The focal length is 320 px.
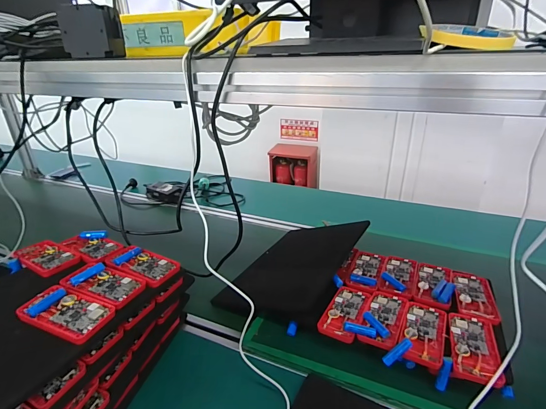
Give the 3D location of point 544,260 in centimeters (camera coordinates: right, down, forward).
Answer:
(65.9, 13.7, 78.2)

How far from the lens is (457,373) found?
1.522ft

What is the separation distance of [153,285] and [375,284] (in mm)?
414

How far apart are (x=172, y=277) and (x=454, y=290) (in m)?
0.518

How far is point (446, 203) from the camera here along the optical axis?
6.481ft

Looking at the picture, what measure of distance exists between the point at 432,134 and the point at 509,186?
0.468 meters

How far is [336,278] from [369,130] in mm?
1587

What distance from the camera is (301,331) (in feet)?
1.935

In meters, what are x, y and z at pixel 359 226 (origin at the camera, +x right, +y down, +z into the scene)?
(0.205, 0.052, 0.768)

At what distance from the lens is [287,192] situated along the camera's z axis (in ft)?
4.313

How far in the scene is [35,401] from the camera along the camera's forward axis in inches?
15.10

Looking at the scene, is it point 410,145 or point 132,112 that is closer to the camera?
point 132,112

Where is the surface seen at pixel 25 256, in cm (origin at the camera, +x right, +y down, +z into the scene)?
(-44.8, 9.3, 58.3)

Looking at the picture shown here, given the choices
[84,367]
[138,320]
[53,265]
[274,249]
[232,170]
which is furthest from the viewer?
[232,170]

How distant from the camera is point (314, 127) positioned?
2453 millimetres

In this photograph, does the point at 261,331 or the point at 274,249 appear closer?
the point at 261,331

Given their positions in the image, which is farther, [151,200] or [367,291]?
[151,200]

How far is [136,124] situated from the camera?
1.268 m

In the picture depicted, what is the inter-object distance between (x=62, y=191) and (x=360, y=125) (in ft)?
5.525

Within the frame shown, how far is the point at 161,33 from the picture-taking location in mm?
663

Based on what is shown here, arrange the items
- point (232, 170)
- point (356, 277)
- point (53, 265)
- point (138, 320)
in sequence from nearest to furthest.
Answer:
point (138, 320)
point (53, 265)
point (356, 277)
point (232, 170)

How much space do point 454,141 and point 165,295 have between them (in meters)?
1.806

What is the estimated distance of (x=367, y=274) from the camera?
26.34 inches
